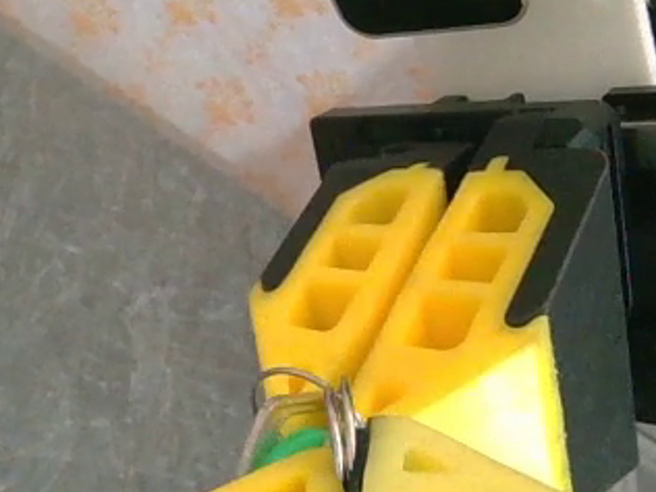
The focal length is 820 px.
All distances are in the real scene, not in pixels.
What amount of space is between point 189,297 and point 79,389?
0.117m

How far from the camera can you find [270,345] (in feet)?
0.424

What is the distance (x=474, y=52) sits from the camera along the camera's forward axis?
174 mm

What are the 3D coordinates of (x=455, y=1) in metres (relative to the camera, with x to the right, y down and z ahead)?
(0.025, -0.048, 0.155)

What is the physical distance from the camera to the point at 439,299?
0.122 meters

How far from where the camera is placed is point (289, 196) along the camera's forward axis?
29.78 inches

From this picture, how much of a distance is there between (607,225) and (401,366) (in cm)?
4.7

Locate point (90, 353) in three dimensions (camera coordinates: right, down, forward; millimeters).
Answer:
(-148, 66, 519)

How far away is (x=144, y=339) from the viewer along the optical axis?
21.59 inches

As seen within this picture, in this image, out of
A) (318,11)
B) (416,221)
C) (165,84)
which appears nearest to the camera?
(416,221)

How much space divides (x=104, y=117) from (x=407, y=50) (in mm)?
258

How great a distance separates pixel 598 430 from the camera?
0.138 metres

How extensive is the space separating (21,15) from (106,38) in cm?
8.4

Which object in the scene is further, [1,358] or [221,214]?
[221,214]

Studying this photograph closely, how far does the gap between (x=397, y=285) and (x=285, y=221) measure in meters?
0.583

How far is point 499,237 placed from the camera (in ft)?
0.417

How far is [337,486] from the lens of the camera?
8.1 centimetres

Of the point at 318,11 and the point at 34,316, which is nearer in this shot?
the point at 34,316

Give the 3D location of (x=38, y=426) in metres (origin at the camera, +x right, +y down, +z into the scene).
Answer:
(-0.162, 0.100, 0.470)

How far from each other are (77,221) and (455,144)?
471mm

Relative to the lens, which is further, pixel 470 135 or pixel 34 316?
pixel 34 316

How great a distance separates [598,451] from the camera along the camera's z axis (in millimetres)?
140

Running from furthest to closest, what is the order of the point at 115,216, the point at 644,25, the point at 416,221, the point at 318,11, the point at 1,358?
the point at 318,11 → the point at 115,216 → the point at 1,358 → the point at 644,25 → the point at 416,221
